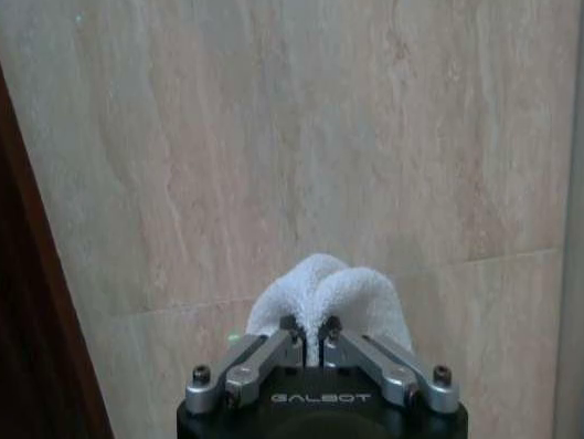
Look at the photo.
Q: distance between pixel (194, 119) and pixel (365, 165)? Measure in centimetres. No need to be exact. approx. 16 centimetres
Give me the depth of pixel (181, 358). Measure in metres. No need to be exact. approx. 0.39 metres
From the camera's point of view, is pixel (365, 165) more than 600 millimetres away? nope
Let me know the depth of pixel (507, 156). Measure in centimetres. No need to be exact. approx. 31 centimetres
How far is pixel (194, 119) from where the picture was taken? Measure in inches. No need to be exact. approx. 13 inches
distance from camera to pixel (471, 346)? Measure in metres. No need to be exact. approx. 0.36 metres
